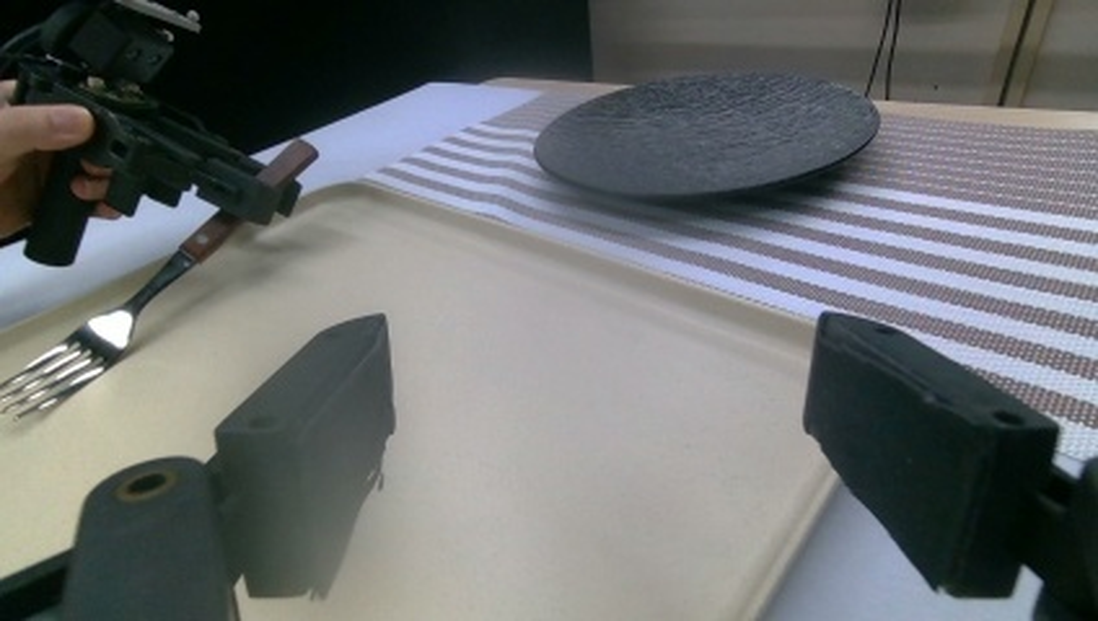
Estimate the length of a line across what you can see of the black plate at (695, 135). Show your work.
Actual span ≈ 20.0 cm
Opposite edges: (536, 145), (875, 126)
Span in pixels = √((875 − 536)² + (145 − 126)²) = 340 px
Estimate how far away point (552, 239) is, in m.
0.28
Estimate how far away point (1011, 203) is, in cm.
26.6
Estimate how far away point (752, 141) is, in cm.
35.8
